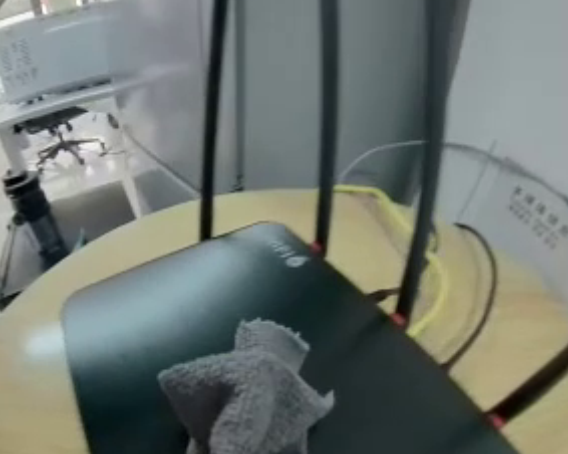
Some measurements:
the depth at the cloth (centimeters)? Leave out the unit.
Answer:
9.5
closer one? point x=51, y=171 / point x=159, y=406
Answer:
point x=159, y=406
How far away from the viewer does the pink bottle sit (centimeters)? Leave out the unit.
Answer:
no pink bottle visible
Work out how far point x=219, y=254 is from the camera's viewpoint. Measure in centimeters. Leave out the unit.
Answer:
20.3
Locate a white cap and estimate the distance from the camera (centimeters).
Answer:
not in this picture
